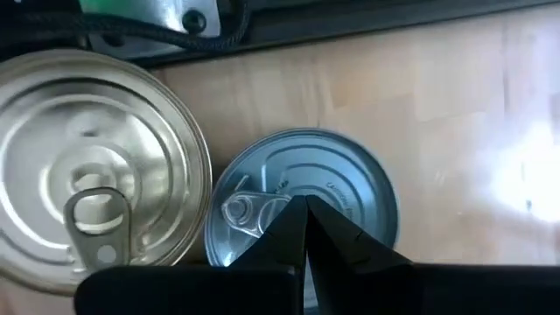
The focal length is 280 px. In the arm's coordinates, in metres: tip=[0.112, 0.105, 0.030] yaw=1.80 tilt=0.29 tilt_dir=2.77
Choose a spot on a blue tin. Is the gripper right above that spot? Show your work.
Blue tin: at (337, 179)
Where the gripper would land: (287, 186)
Offset right in the image ~ 0.021 m
Offset up in the image ~ 0.006 m
Image right, in the arm's axes = (cos(yaw), sin(yaw)) = (cos(1.80), sin(1.80)) = (-0.227, 0.974)
Image up, in the arm's axes = (-sin(yaw), cos(yaw)) = (-0.974, -0.227)
Move = offset right * image right + offset up * image up = 0.021 * (-0.227, 0.974) + 0.006 * (-0.974, -0.227) = (-0.011, 0.019) m
New position = tip + move = (0.112, 0.105) + (-0.011, 0.019) = (0.101, 0.124) m
Length of the move = sqrt((-0.011)**2 + 0.019**2) = 0.022 m
Lined up (within 0.02 m)? 0.022 >= 0.02, so no
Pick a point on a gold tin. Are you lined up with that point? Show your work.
Gold tin: at (96, 166)
Where the gripper would land: (287, 186)
Offset right in the image ~ -0.090 m
Offset up in the image ~ 0.014 m
Image right, in the arm's axes = (cos(yaw), sin(yaw)) = (cos(1.80), sin(1.80)) = (-0.227, 0.974)
Image up, in the arm's axes = (-sin(yaw), cos(yaw)) = (-0.974, -0.227)
Move = offset right * image right + offset up * image up = -0.090 * (-0.227, 0.974) + 0.014 * (-0.974, -0.227) = (0.007, -0.091) m
New position = tip + move = (0.112, 0.105) + (0.007, -0.091) = (0.119, 0.014) m
Length of the move = sqrt(0.007**2 + (-0.091)**2) = 0.091 m
Lined up (within 0.02 m)? 0.091 >= 0.02, so no
